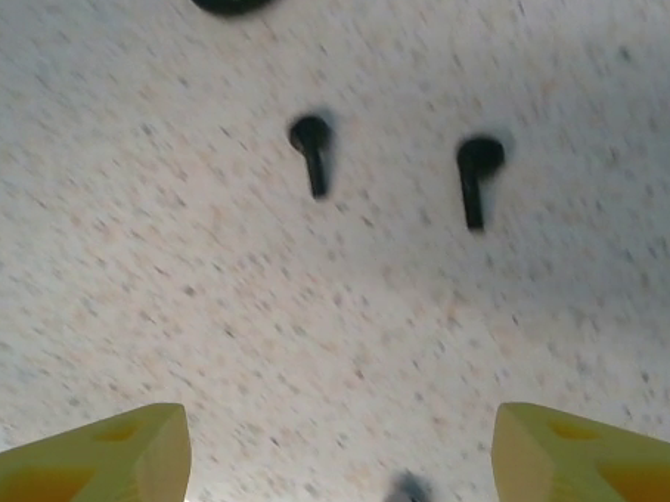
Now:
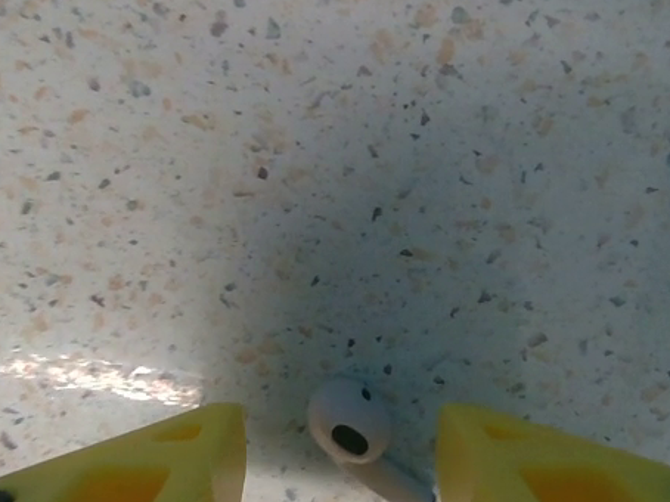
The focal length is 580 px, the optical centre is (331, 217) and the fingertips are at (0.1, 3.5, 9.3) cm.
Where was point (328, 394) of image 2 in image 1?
[391, 498]
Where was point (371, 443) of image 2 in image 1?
out of view
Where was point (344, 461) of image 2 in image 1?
out of view
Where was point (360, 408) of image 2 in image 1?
out of view
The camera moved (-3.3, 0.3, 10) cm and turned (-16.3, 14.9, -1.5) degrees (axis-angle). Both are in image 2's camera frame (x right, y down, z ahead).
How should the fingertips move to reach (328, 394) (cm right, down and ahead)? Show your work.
Match in image 1: (391, 498)
Lens distortion: small
Corrected for the turn = (391, 498) rotated by (16.3, -14.9, 1.5) degrees = (235, 315)
Disparity in x = 235 - 328 = -93 px
Pixels from centre = 235 - 331 = -96 px
Depth = (focal length * move right - pixels from centre * move ahead) / disparity = (580 * (-3.3) - (-96) * 10) / (-93) = (-1914 - (-960)) / (-93) = -954 / (-93) = 10.3 cm
Right of the camera = (x - centre x) * depth / focal length = (328 - 331) * 10.3 / 580 = -0.1 cm
Down from the camera = (y - centre y) * depth / focal length = (394 - 217) * 10.3 / 580 = 3.1 cm
From the fingertips = (right, down, depth) - fingertips = (-0.1, 3.1, 10.3) - (0.1, 3.5, 9.3) = (-0.2, -0.4, 1.0) cm
Between the fingers? maybe
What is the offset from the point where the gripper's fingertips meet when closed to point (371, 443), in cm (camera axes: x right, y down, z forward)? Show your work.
Match in image 1: out of view, so can't triangulate
Depth by eye ~ 9.7 cm
Right of the camera = (x - centre x) * depth / focal length = (371 - 331) * 9.7 / 580 = 0.7 cm
Down from the camera = (y - centre y) * depth / focal length = (443 - 217) * 9.7 / 580 = 3.8 cm
From the fingertips = (right, down, depth) - fingertips = (0.7, 3.8, 9.7) - (0.1, 3.5, 9.3) = (0.6, 0.3, 0.4) cm
Between the fingers? yes
